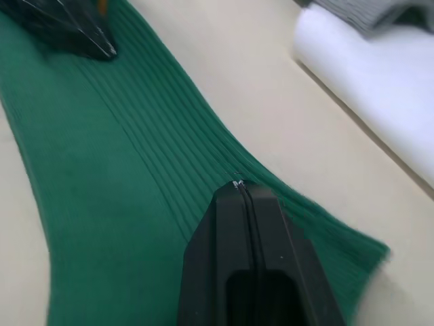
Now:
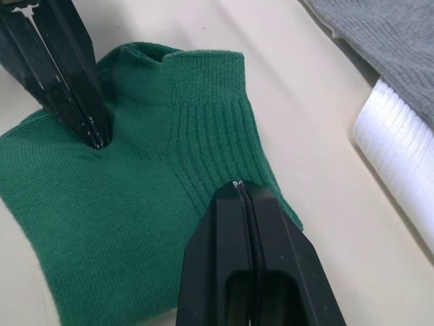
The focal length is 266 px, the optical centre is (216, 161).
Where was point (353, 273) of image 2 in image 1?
[301, 151]
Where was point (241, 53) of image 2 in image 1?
out of view
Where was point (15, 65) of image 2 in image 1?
out of view
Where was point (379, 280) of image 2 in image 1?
[324, 153]
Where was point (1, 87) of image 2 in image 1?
out of view
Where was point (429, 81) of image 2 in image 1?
out of view
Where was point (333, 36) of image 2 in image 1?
out of view
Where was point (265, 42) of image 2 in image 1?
out of view
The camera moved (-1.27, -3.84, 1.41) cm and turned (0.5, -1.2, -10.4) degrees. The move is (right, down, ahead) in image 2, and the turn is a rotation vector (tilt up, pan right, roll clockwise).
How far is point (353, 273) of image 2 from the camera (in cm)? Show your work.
In image 1: (301, 151)
Lens distortion: small
Corrected for the turn = (301, 151) rotated by (-0.5, 1.2, 10.4) degrees = (307, 169)
Shift in y = 169 - 273 = -104 px
Pixels from centre = 169 - 161 = 8 px
Depth = (focal length · move down - pixels from centre · move ahead) / shift = (266 · (-3.84) - 8 · 1.41) / (-104) = (-1021.44 - 11.28) / (-104) = -1032.72 / (-104) = 9.9 cm
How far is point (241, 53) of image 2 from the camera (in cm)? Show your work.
In image 1: out of view, so can't triangulate
Depth by eye ≈ 11.1 cm
